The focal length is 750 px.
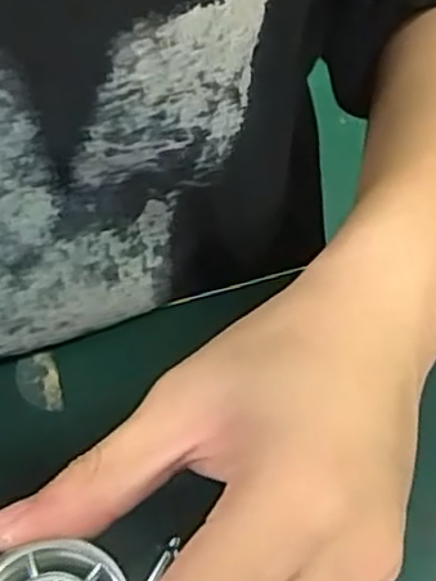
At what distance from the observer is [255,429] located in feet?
0.597

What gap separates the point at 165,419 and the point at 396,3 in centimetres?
21.6

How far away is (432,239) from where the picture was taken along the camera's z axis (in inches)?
9.61

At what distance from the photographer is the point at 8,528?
18.9 cm

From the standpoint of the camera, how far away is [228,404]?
0.193 m

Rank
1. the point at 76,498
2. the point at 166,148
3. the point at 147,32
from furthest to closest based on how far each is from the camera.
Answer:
the point at 166,148 > the point at 147,32 > the point at 76,498

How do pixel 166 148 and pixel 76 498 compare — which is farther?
pixel 166 148

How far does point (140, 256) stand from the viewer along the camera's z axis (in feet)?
1.028

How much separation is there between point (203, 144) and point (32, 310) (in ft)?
0.307

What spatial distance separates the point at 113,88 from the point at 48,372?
0.137 meters

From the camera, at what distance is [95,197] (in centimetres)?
28.3

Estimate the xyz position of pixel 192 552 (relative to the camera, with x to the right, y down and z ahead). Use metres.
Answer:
(-0.005, 0.058, 0.171)

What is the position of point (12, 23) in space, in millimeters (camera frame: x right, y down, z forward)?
(-53, -70, 200)

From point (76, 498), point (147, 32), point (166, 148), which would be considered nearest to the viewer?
point (76, 498)

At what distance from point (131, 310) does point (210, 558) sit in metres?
0.164

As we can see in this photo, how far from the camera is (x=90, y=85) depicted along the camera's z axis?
0.223 meters

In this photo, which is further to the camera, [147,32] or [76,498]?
[147,32]

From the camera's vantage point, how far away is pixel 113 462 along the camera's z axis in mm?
198

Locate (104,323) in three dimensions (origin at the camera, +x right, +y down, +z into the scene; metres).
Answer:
(-0.046, 0.013, 0.319)

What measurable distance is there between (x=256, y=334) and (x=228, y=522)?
0.055 m

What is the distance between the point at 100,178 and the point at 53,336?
70 millimetres

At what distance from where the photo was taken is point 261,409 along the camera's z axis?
0.185 meters

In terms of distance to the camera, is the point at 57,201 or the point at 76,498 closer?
the point at 76,498
